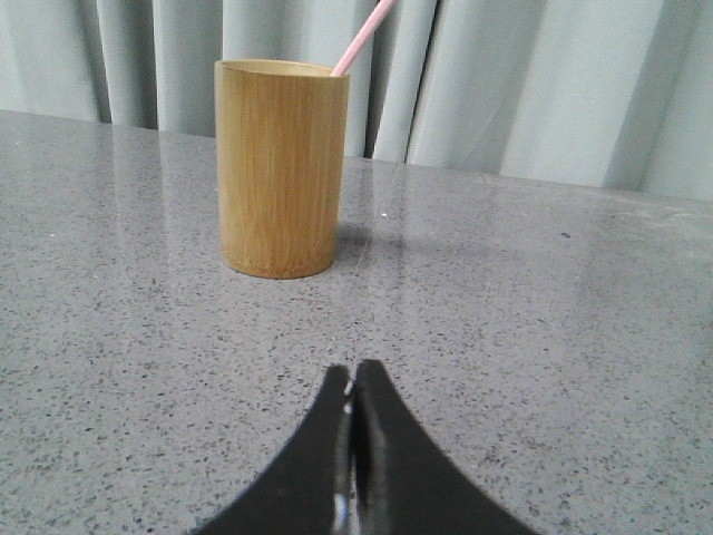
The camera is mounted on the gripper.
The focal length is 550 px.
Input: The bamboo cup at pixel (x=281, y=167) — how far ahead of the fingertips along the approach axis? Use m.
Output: 0.221 m
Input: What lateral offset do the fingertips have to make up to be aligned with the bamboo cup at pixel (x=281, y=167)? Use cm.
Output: Left: 4.7 cm
